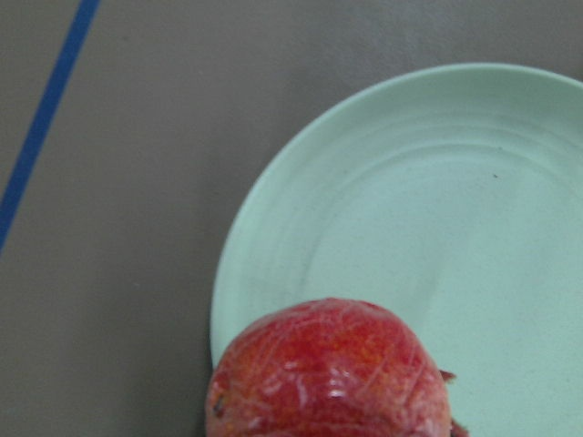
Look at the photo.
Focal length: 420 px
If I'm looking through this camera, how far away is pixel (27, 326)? Roughly 0.209 meters.
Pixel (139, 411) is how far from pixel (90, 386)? Roughly 0.027 meters.
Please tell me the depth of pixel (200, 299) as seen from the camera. Roughly 0.206 meters.
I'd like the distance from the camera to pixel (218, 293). Roughly 0.189 meters.
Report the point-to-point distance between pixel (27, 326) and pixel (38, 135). Roughly 0.096 meters.
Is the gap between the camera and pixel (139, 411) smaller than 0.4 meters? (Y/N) Y.
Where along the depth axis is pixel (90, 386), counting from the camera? Roughly 0.208 meters.
